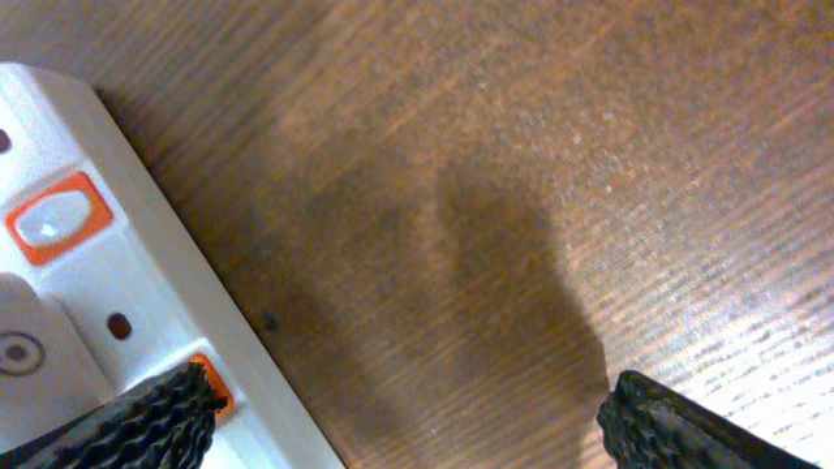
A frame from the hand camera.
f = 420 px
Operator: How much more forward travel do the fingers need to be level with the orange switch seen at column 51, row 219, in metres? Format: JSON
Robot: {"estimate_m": 0.023}
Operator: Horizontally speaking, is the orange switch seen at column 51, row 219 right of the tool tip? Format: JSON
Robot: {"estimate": false}
